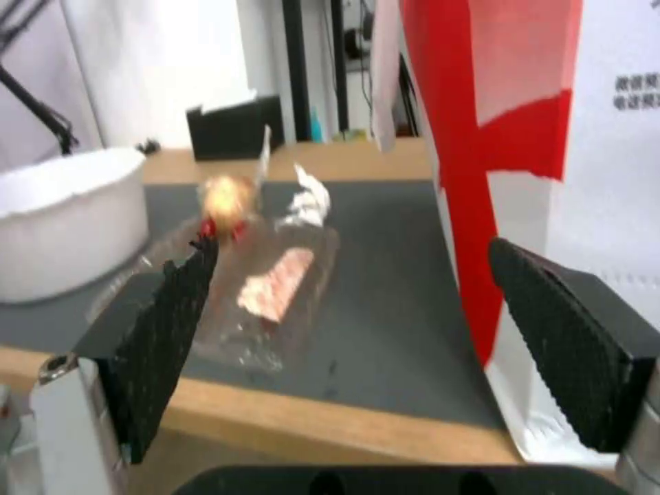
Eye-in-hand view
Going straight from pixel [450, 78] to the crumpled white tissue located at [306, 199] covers 31.9 centimetres.
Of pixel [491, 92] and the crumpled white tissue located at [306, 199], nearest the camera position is pixel [491, 92].
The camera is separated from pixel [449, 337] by 29.2 centimetres.
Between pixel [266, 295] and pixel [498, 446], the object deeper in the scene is pixel [266, 295].
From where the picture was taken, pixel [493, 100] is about 17.4 centimetres away.
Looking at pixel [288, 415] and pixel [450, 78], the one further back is pixel [288, 415].
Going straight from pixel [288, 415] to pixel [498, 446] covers 14.6 centimetres.
